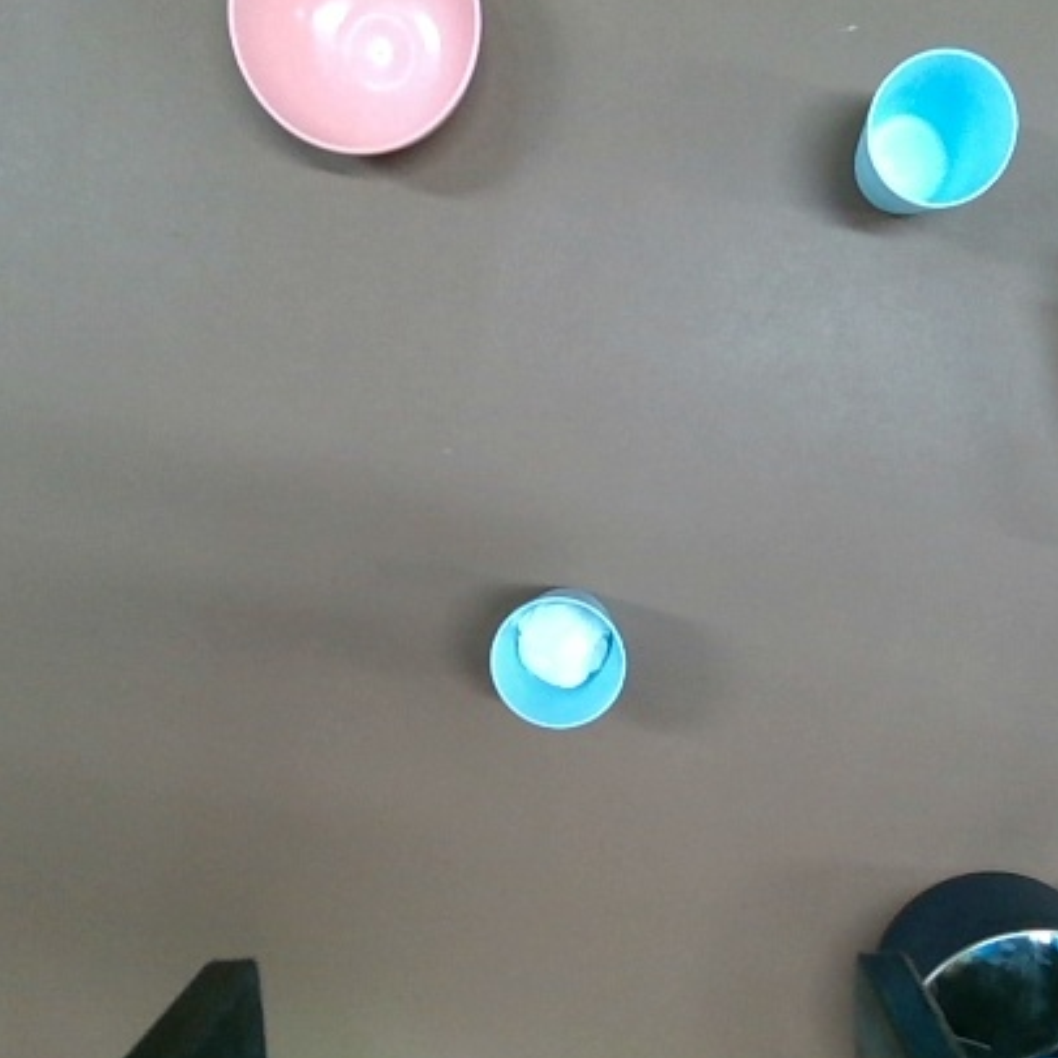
> If the camera wanted to lean toward the pink bowl at (358, 61), which way would it lean, left or right?
left
> Pushing it toward the image centre, which direction does the pink bowl at (358, 61) go: left or right?
right
